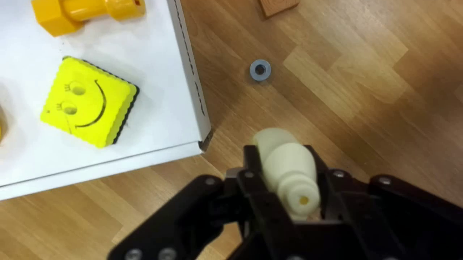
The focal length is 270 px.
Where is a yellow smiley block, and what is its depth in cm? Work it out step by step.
Pixel: (90, 101)
Edge pixels: (73, 135), (103, 70)
Size in pixels = sqrt((103 - 73)**2 + (135 - 70)**2) = 72 px
Real size ~ 5.0 cm
Depth = focal length * real size / size in pixels = 270 * 5.0 / 72 = 18.8 cm
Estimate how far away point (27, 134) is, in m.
0.20
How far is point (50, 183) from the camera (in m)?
0.21
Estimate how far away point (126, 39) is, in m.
0.20
